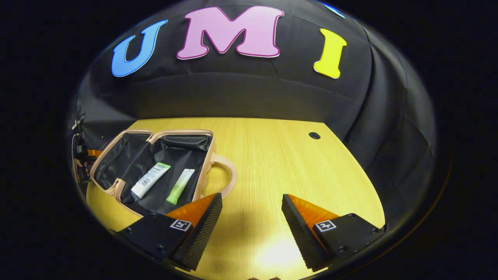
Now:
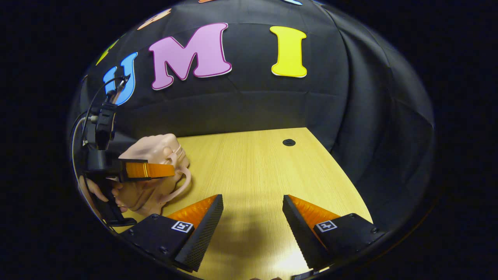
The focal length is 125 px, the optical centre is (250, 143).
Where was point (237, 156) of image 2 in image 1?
[271, 144]
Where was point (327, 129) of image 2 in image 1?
[341, 128]
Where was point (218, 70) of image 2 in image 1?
[264, 52]
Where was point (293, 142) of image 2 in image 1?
[318, 136]
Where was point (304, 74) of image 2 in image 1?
[337, 76]
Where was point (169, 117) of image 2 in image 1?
[188, 93]
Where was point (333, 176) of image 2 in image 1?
[353, 170]
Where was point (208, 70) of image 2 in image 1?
[254, 50]
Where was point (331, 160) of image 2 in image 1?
[349, 156]
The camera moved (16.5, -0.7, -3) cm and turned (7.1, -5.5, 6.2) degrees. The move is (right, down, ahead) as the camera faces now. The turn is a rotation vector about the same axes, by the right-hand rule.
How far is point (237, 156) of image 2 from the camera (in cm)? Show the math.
Match in image 1: (271, 144)
Lens distortion: small
Corrected for the turn = (271, 144) rotated by (-7.1, 5.5, -6.2) degrees = (285, 157)
Shift in x = 285 − 237 = 48 px
Pixels from centre = 285 − 250 = 35 px
Depth = (focal length × move right − pixels from centre × move ahead) ÷ shift = (125 × 16.5 − 35 × (-3)) ÷ 48 = (2062.5 − (-105)) ÷ 48 = 2167.5 ÷ 48 = 45.2 cm
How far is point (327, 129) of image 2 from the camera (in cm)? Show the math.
Match in image 1: (341, 128)
Lens distortion: too large to triangulate
Estimated depth ≈ 60.3 cm
